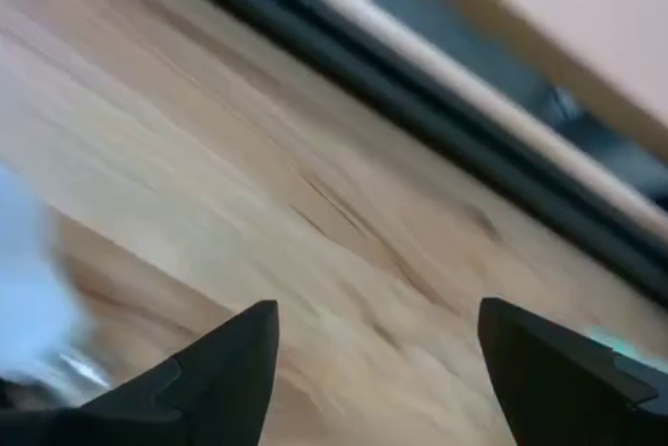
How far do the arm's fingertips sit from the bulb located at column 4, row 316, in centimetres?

about 11.5 centimetres

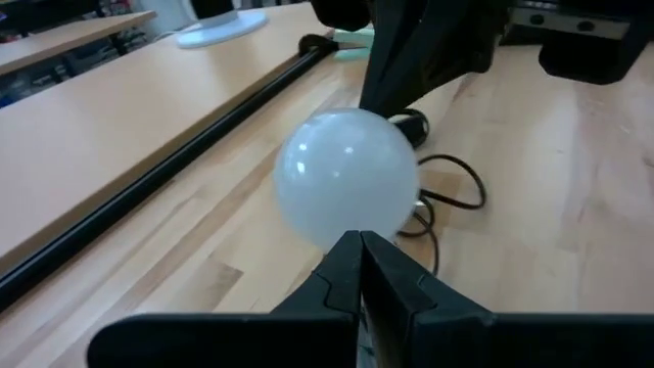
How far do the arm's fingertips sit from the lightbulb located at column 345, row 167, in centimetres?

about 2.6 centimetres

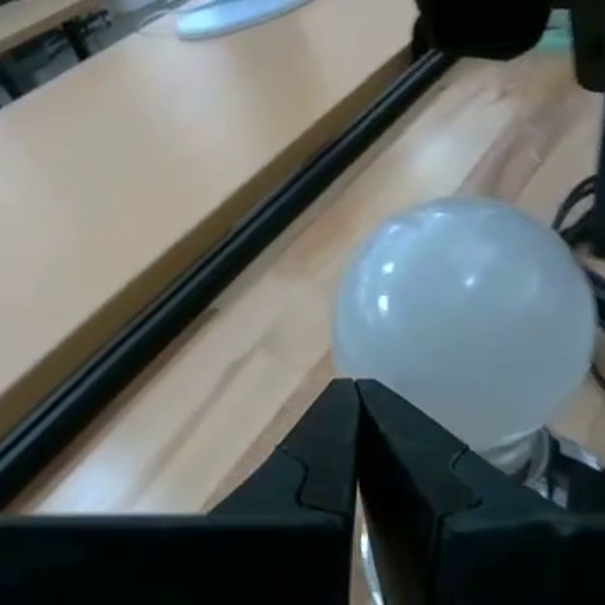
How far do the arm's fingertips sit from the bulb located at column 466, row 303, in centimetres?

about 3.1 centimetres

